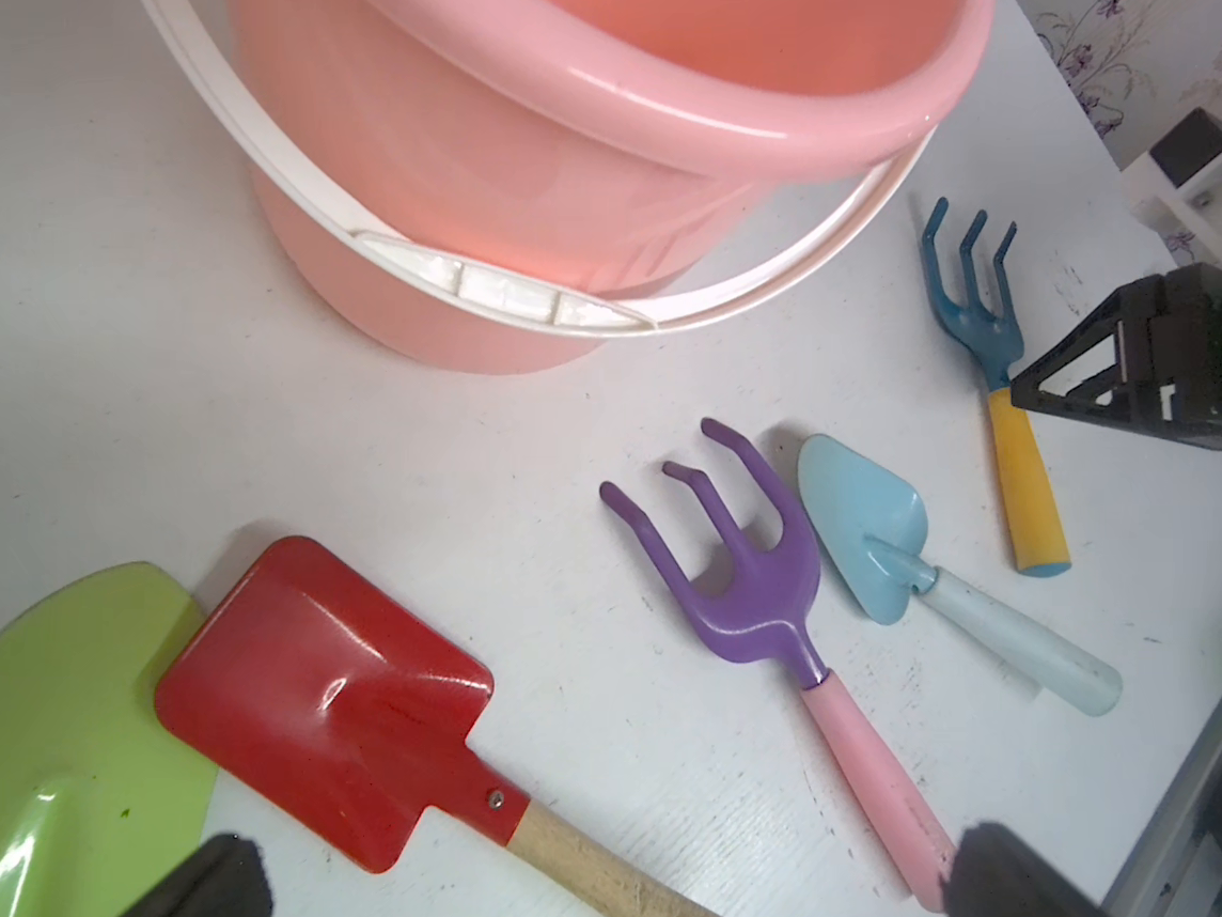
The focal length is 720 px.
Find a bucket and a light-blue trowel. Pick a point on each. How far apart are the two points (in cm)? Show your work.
Bucket: pixel (573, 32), depth ~ 12.0 cm
Light-blue trowel: pixel (864, 504), depth ~ 35.6 cm
Offset across the image ~ 15.9 cm
Depth offset = 35.6 - 12.0 = 23.6 cm
Distance = sqrt(offset across the image**2 + depth offset**2) = sqrt(15.9**2 + 23.6**2) = 28.5 cm
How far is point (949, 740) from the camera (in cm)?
34.4
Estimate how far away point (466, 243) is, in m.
0.18
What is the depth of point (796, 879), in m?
0.29
